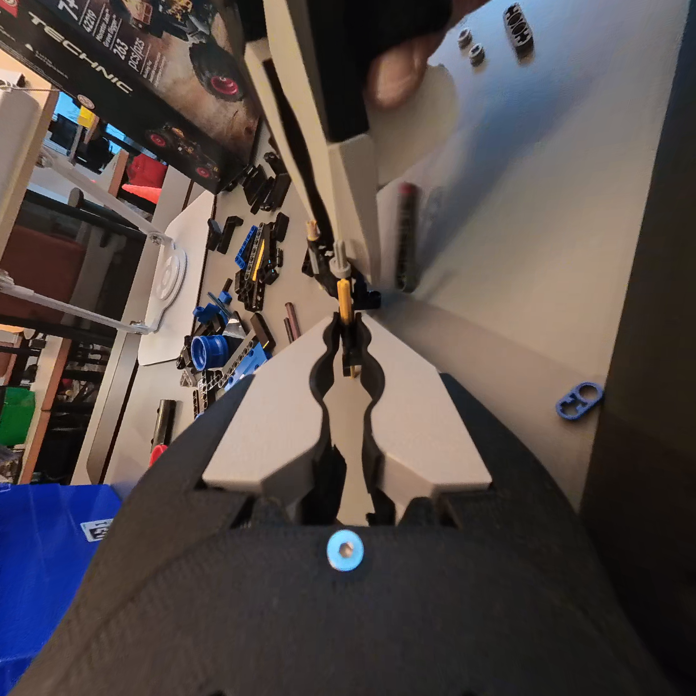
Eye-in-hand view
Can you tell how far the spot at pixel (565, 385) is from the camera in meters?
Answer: 0.108
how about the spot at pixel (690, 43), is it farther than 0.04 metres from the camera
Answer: yep
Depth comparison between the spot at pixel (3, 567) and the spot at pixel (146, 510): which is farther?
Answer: spot at pixel (3, 567)
